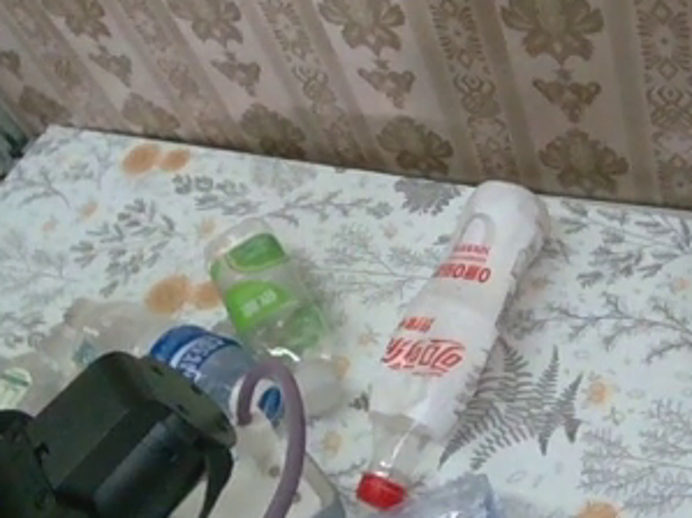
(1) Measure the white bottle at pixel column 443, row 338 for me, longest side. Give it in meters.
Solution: 0.231
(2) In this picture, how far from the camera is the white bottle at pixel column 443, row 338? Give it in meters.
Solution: 0.578
